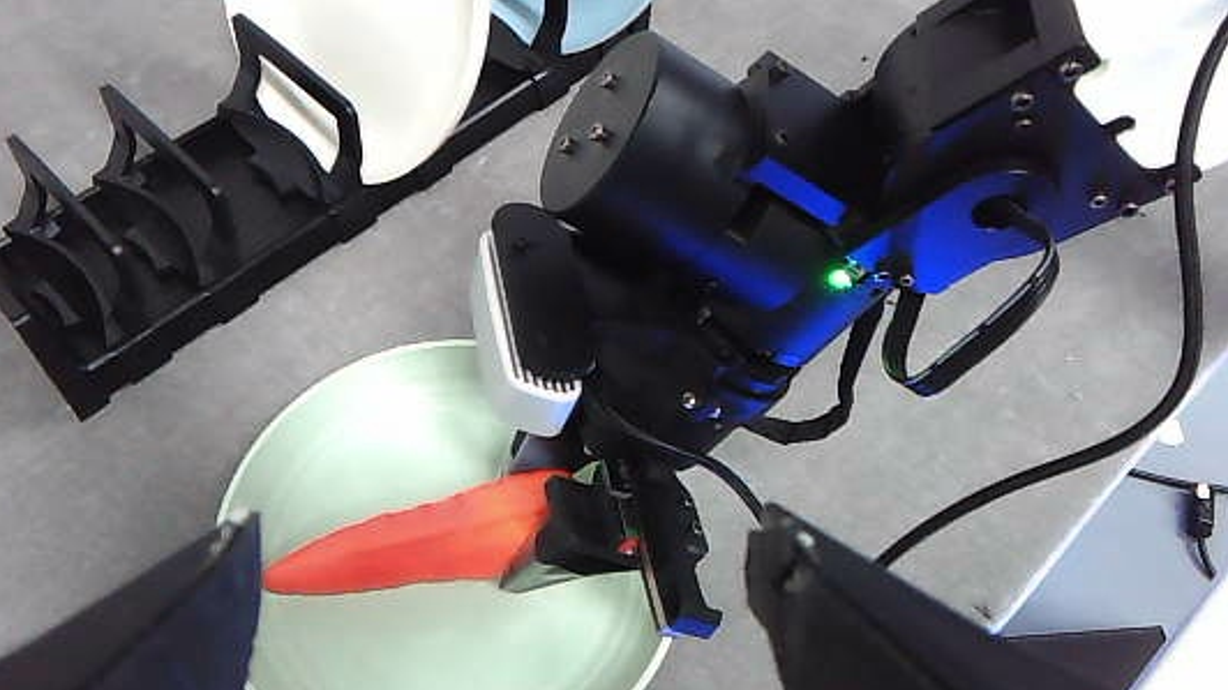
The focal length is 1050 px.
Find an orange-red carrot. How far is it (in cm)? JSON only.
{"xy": [462, 536], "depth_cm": 40.7}
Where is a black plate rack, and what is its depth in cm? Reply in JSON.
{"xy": [181, 250], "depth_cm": 54.4}
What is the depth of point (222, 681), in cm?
11.4
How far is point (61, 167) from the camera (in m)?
0.613
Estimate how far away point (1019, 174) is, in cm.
26.0
